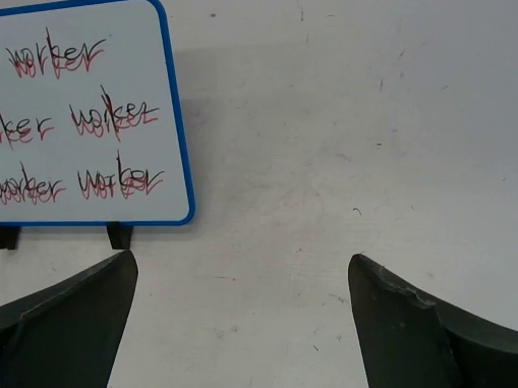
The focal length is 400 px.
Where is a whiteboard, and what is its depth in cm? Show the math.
Location: (57, 108)
Edges: (39, 4), (68, 223)
Span in the image = sqrt((68 - 39)^2 + (223 - 4)^2) = 221 px
Physical span ≈ 20.9 cm
Distance from the camera = focal length * physical span / span in the image = 400 * 20.9 / 221 = 37.8 cm
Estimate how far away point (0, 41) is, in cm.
36.1
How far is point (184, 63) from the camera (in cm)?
48.5
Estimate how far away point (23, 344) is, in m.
0.080
